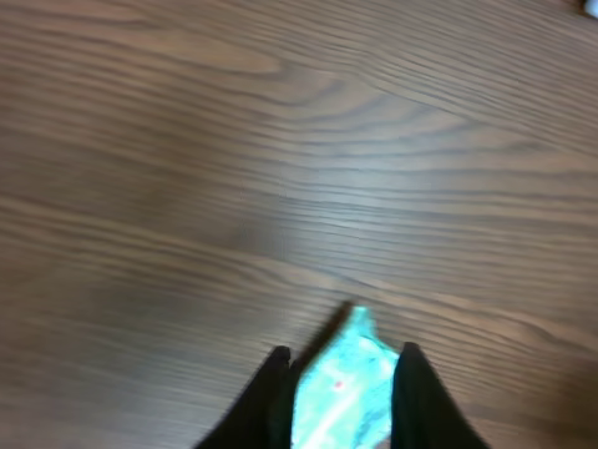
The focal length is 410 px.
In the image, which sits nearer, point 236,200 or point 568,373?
point 236,200

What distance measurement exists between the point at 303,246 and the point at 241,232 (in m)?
0.041

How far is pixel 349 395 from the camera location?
0.813ft

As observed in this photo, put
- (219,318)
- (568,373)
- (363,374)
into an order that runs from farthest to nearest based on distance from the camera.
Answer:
(568,373), (219,318), (363,374)

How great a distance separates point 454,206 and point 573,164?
93mm

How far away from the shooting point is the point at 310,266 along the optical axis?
26.5 cm

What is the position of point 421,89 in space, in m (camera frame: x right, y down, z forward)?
(0.080, -0.088, 0.259)

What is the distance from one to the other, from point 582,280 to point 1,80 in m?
0.399

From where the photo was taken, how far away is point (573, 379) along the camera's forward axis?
28.8 centimetres

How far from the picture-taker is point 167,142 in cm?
25.1

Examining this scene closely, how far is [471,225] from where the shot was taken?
0.271m

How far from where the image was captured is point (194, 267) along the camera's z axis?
0.260 m

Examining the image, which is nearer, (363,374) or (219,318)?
(363,374)

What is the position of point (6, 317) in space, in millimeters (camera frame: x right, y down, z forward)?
(-179, 57, 255)

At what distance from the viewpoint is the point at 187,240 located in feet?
0.846

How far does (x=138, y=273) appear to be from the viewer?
0.258 metres

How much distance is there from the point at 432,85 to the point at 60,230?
25.1 centimetres

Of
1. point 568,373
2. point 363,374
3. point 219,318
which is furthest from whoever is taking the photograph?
point 568,373

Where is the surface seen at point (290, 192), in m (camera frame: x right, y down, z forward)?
(-0.005, -0.020, 0.260)

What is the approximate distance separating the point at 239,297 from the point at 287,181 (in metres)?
0.081

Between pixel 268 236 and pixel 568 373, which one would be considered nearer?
pixel 268 236

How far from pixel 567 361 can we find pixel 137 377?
30.3 cm

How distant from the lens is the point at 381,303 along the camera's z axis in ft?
0.890
